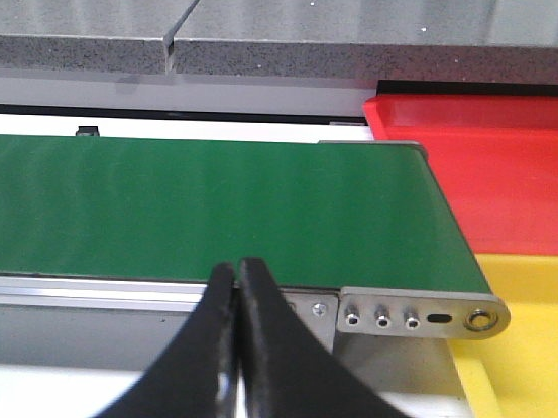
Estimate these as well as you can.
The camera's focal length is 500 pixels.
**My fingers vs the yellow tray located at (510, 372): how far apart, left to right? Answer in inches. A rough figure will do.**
Relative to the jaws, the side-to-side position of the yellow tray located at (510, 372) is 6 in to the right.

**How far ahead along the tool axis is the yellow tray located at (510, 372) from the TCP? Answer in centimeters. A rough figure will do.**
Looking down the gripper's axis, the fingertips are behind the yellow tray located at (510, 372) by 13 cm.

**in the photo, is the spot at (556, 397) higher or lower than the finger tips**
In the photo, the spot at (556, 397) appears lower than the finger tips.

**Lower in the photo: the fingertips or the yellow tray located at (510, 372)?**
The yellow tray located at (510, 372) is lower in the photo.

